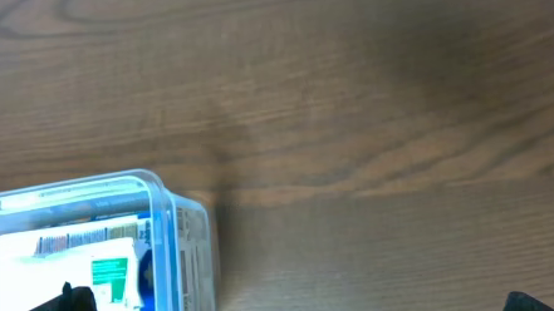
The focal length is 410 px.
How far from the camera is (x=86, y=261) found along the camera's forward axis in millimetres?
320

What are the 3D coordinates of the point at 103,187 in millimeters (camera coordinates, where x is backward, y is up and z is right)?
(-299, -23, -124)

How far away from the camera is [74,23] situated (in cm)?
45.4

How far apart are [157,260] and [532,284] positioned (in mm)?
265

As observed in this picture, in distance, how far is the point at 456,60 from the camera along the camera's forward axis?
13.08 inches

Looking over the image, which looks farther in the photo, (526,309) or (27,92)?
(27,92)

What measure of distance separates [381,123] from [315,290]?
14.7cm

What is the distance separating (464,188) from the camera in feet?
1.010

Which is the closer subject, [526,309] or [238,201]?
[526,309]

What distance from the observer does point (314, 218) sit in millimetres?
335

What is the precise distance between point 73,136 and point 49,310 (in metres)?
0.376

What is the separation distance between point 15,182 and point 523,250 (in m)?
0.473

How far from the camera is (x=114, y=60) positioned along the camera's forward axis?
0.429 metres

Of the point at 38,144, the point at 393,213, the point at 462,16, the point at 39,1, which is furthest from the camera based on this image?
the point at 39,1

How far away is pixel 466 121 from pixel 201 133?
0.754 ft

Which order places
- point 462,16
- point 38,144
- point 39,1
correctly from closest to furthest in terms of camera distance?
point 462,16 → point 38,144 → point 39,1

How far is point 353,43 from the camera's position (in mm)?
361

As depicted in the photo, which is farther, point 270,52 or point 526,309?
point 270,52

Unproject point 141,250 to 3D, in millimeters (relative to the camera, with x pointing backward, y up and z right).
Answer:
(-309, -72, -102)

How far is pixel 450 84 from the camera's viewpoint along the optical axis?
32.9 cm

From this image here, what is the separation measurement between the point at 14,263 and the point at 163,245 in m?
0.165

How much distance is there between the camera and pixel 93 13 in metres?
0.450

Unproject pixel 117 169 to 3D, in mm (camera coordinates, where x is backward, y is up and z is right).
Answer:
(-398, -14, -152)
